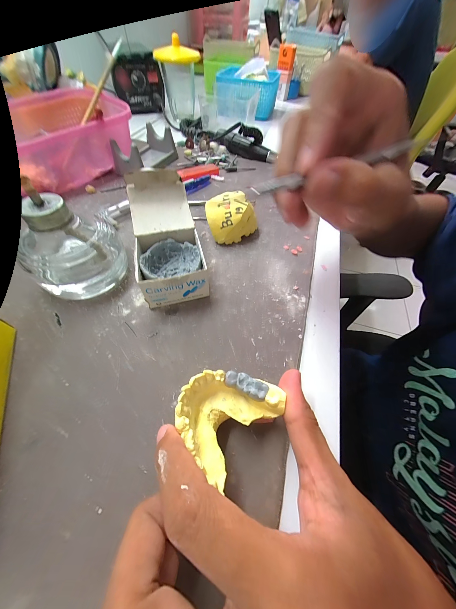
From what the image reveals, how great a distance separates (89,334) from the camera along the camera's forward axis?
16.3cm

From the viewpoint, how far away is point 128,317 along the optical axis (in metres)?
0.174

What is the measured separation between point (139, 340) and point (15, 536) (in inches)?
4.38

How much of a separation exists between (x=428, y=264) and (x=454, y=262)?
1.35 inches

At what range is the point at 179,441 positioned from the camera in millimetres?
93

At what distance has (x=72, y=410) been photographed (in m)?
0.133

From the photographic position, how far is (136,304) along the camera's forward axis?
0.596 ft

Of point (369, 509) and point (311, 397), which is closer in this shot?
point (369, 509)

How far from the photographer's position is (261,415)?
0.120 meters

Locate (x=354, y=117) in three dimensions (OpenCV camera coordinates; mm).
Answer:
(72, -106, 116)

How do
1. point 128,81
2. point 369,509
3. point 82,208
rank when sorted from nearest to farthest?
point 369,509 < point 82,208 < point 128,81

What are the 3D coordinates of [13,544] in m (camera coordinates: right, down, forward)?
(-0.105, 0.118, 0.101)

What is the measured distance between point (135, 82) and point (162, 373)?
60.3 centimetres

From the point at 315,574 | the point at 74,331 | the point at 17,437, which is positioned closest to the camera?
the point at 315,574

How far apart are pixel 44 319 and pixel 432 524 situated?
356 millimetres

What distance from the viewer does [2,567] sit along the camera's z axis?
9.7 centimetres

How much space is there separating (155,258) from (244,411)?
0.481 feet

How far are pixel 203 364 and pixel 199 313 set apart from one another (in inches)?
1.75

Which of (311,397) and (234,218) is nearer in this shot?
(311,397)

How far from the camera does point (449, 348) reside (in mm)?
227

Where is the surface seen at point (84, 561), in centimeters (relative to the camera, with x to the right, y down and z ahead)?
(-6.8, 12.2, 9.8)

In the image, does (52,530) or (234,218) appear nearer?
(52,530)

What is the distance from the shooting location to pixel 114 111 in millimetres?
305
